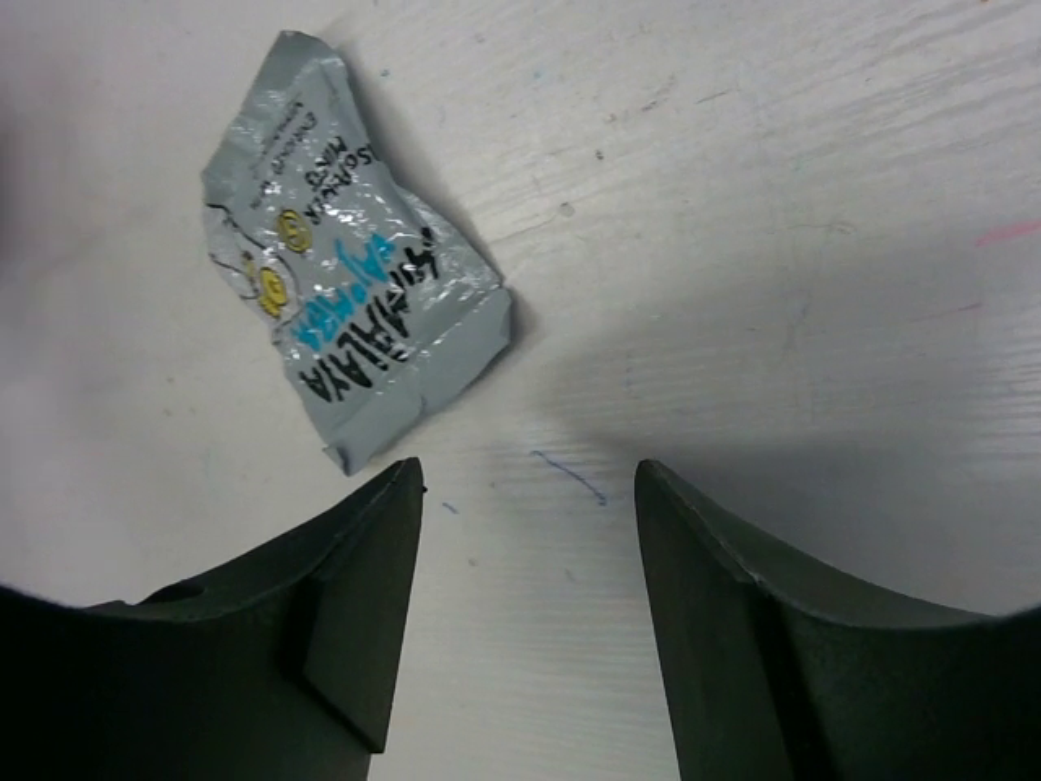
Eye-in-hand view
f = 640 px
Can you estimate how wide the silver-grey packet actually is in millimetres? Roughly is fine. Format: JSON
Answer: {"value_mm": 105}
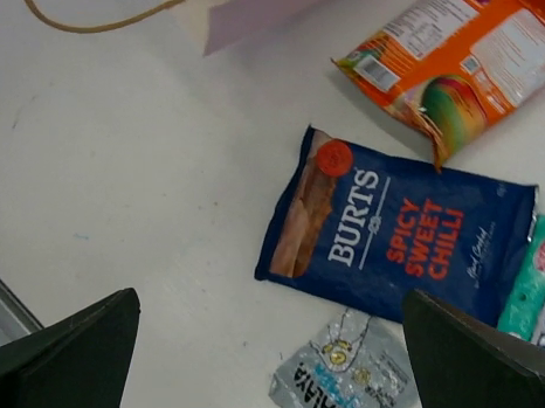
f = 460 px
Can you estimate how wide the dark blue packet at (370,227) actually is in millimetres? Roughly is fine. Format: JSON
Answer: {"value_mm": 125}
